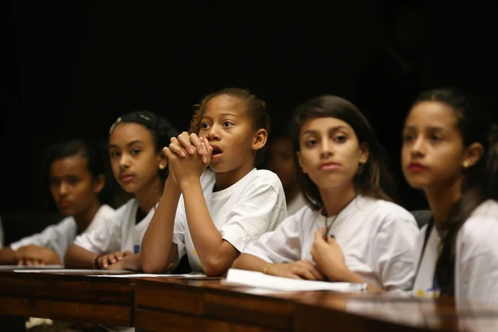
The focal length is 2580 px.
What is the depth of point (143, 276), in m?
5.47
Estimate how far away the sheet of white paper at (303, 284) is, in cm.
517.4
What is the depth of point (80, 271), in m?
5.71
